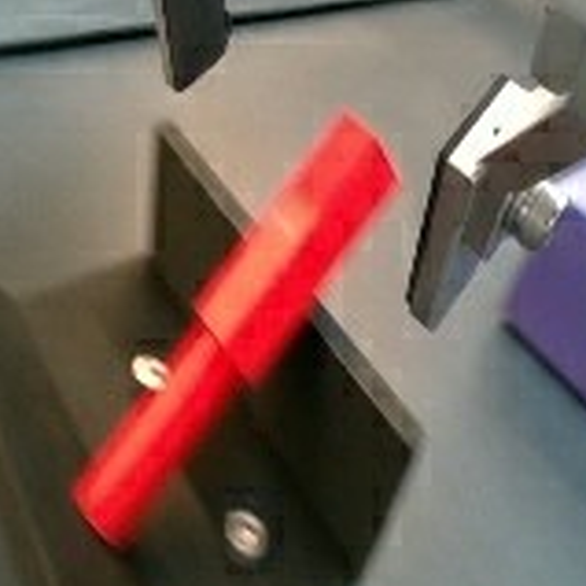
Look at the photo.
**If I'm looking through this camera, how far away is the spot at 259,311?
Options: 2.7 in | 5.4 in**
5.4 in

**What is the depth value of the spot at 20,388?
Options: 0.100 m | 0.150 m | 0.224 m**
0.150 m

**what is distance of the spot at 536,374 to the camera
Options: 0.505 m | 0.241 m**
0.241 m

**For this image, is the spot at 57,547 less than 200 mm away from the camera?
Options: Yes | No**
Yes

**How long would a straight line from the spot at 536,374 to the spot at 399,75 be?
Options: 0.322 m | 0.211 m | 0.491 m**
0.211 m

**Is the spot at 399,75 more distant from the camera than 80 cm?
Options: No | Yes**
No

